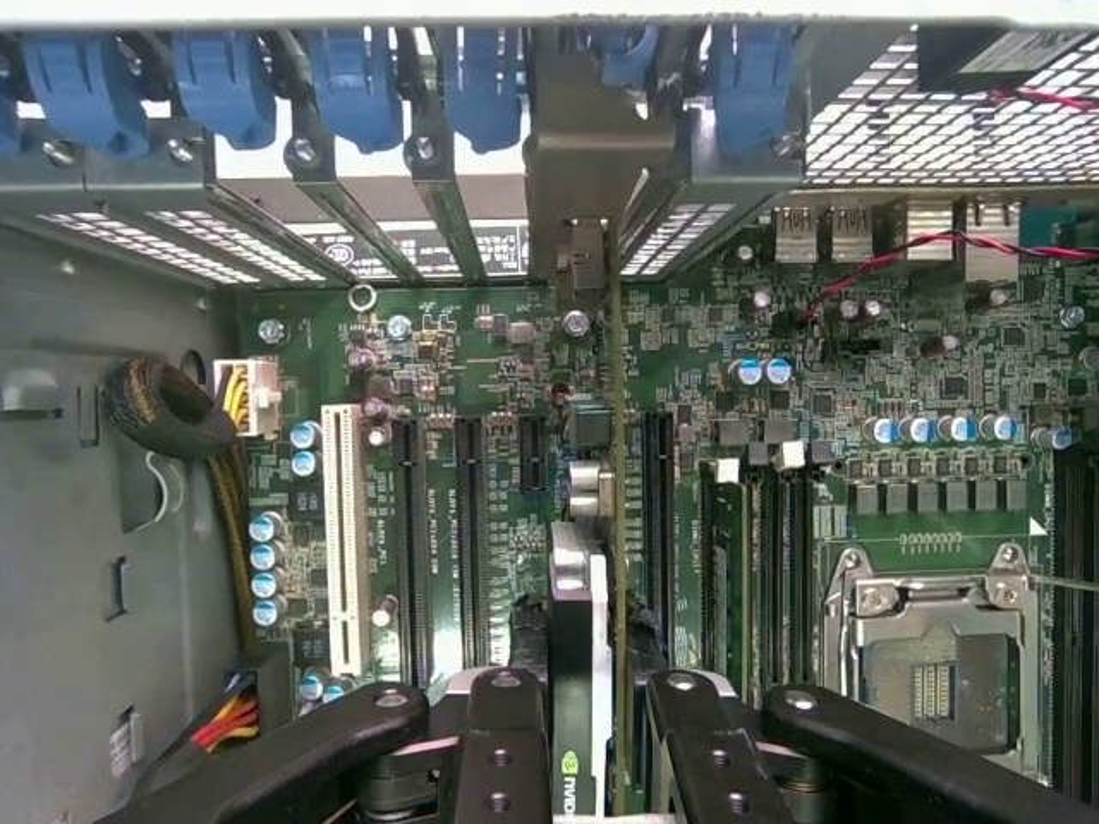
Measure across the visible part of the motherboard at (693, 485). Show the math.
Physical size ≈ 27.8 cm
Opposite edges: (249, 445), (1061, 519)
Size in the image = √((1061 − 249)² + (519 − 445)²) = 815 px
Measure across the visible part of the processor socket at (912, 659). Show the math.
Physical size ≈ 7.7 cm
Opposite edges: (823, 659), (1039, 659)
Size in the image = 1039 − 823 = 216 px
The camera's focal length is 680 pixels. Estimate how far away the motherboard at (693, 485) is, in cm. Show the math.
Depth = focal length × physical size ÷ size in the image = 680 × 27.8 ÷ 815 = 23.2 cm
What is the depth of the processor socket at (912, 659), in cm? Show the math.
Depth = focal length × physical size ÷ size in the image = 680 × 7.7 ÷ 216 = 24.2 cm
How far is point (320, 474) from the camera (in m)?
0.220
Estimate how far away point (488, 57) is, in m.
0.101
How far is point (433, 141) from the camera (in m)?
0.113
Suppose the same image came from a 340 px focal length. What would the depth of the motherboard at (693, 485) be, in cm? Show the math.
Depth = focal length × physical size ÷ size in the image = 340 × 27.8 ÷ 815 = 11.6 cm
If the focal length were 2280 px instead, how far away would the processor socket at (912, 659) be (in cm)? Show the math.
Depth = focal length × physical size ÷ size in the image = 2280 × 7.7 ÷ 216 = 81.3 cm
